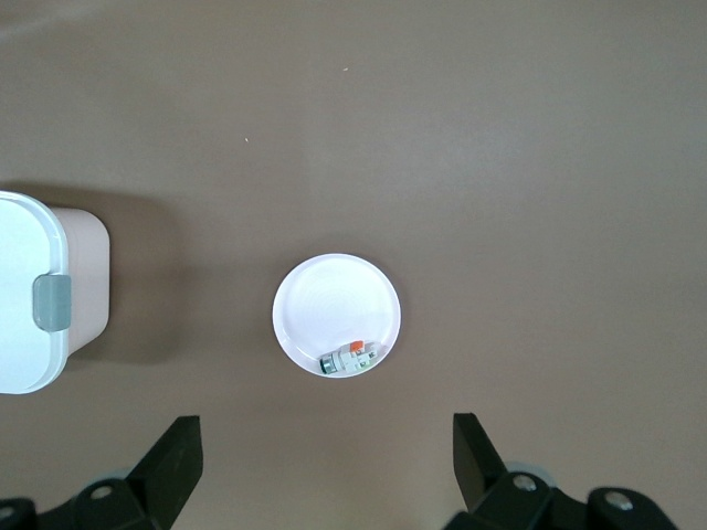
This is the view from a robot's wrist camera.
narrower than 5 in, the plate?
A: Yes
B: No
Answer: B: No
Looking at this photo, what's the depth of the plate?
A: 11.7 in
B: 24.5 in
Answer: B: 24.5 in
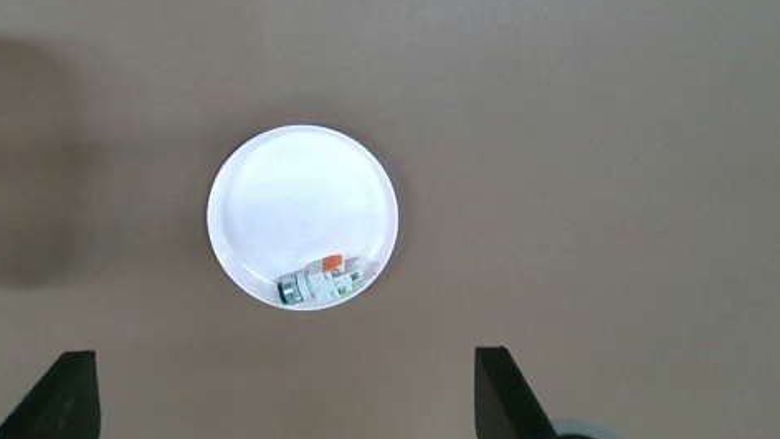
Looking at this photo, what's the depth of the plate?
A: 24.7 in
B: 36.5 in
Answer: A: 24.7 in
